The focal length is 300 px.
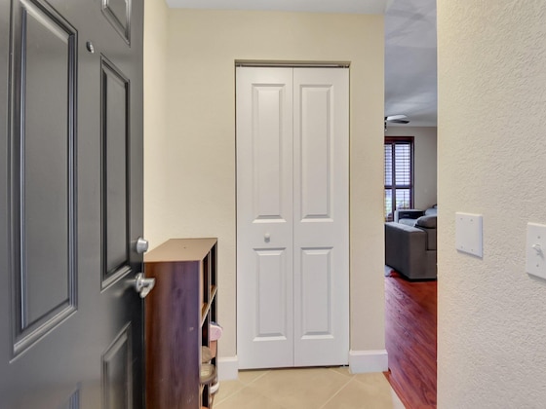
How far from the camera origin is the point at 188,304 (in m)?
1.33

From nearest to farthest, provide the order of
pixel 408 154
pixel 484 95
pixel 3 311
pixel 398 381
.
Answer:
1. pixel 3 311
2. pixel 484 95
3. pixel 398 381
4. pixel 408 154

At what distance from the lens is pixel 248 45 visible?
77.3 inches

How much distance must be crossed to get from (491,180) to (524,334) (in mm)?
350

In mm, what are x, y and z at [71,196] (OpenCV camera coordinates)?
(-424, -17, 635)

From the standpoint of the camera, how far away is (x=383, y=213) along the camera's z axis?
201 cm

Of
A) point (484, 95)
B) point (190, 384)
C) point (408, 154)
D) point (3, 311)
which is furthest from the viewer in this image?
point (408, 154)

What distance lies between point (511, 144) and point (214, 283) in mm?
1687

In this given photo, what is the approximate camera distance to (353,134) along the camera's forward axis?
1981mm

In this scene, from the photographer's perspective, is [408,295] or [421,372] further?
[408,295]

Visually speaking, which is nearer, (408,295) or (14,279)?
(14,279)

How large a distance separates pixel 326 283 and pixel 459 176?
1.35 m

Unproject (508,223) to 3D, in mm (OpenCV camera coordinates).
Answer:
(540, 44, 669)

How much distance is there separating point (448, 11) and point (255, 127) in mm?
1292

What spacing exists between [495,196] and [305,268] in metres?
1.44

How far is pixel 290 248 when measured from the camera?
2.03 m

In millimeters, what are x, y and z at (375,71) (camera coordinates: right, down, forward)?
(691, -891, 1973)

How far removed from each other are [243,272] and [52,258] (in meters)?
1.51

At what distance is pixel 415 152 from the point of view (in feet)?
21.6

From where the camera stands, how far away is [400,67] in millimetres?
3234

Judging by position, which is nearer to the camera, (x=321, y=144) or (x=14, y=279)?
(x=14, y=279)

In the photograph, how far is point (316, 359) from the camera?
203cm

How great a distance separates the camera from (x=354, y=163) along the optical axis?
1.99 metres
